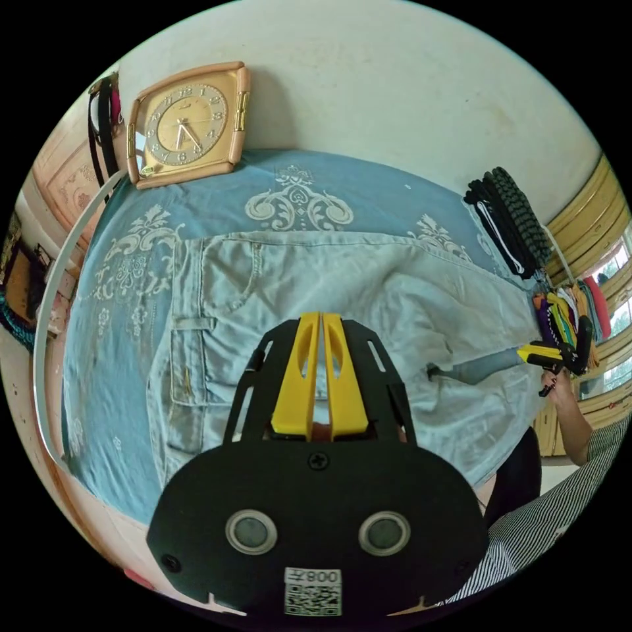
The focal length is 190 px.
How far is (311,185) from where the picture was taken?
42.3 centimetres

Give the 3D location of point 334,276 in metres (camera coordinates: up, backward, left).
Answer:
(0.086, -0.346, -0.030)

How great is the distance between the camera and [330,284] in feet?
1.11

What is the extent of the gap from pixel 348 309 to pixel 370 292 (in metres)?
0.06

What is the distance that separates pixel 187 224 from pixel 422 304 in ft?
1.84

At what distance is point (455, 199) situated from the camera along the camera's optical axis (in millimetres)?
589

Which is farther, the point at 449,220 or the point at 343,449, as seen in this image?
the point at 449,220

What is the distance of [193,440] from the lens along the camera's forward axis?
196mm

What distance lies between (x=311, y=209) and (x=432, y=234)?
35.8 centimetres

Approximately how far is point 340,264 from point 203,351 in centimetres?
28.7

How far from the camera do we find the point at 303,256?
0.35 meters

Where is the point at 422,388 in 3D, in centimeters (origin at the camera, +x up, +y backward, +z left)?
(-11.2, -27.3, -17.5)

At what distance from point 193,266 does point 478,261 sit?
797 millimetres

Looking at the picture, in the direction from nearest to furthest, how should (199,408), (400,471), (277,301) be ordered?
(400,471)
(199,408)
(277,301)

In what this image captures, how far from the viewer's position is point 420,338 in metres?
0.33

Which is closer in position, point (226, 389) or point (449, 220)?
point (226, 389)

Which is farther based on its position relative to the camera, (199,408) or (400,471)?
(199,408)

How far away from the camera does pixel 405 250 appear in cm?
40.2

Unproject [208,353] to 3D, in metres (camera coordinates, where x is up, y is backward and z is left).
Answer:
(-0.048, -0.244, 0.162)

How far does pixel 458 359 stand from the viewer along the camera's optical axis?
33.5cm

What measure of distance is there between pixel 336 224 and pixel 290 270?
16.7cm

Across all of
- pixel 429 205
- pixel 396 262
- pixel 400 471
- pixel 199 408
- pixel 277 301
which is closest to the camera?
pixel 400 471

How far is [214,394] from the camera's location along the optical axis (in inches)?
9.07
